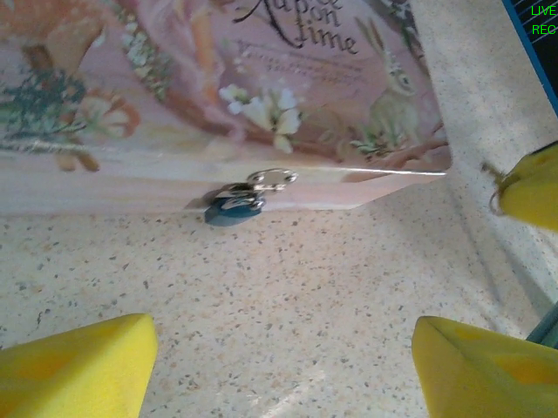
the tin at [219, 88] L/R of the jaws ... left
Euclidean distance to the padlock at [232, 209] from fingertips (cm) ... 8.8
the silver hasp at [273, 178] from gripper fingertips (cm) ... 7.2
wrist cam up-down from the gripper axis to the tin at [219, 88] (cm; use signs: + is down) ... -5.4
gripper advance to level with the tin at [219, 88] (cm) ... 7.3
